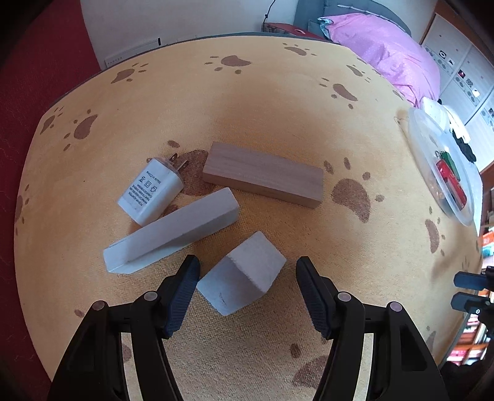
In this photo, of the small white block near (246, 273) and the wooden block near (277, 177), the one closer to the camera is the small white block.
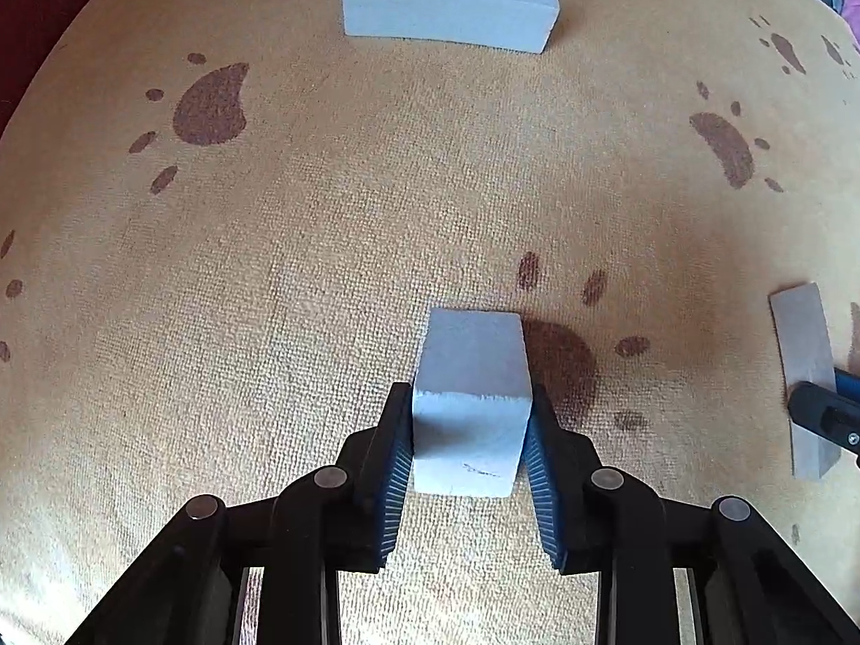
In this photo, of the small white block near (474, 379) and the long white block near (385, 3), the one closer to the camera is the small white block.
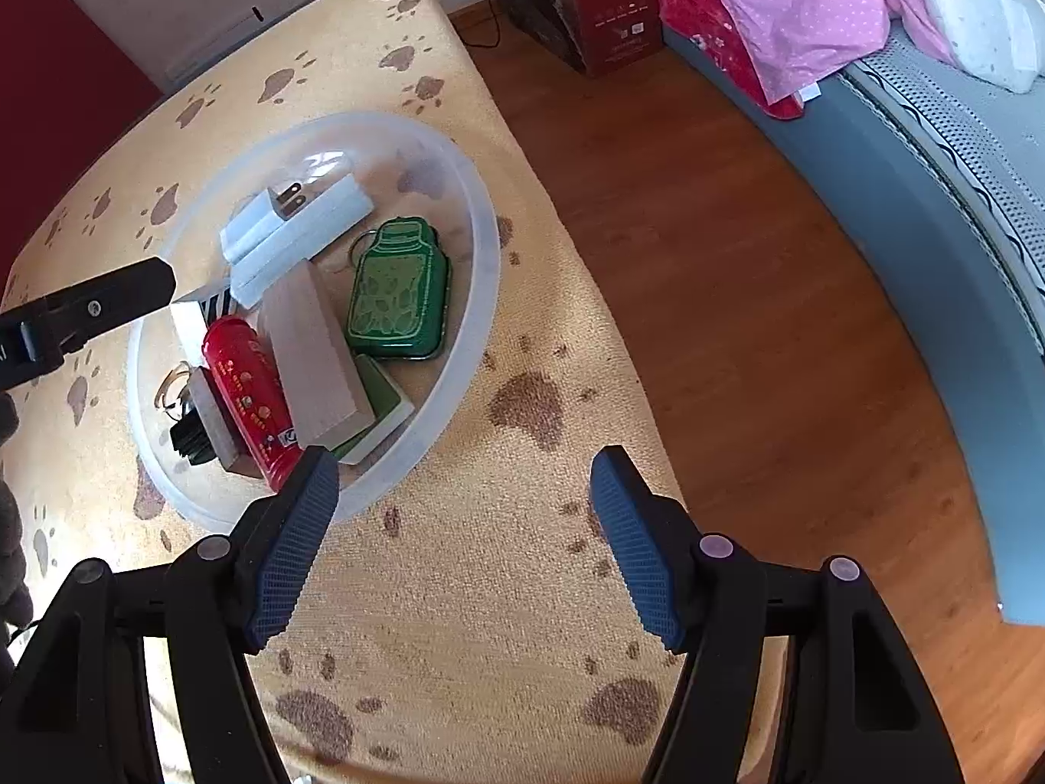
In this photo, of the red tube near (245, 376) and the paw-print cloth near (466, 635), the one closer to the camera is the paw-print cloth.
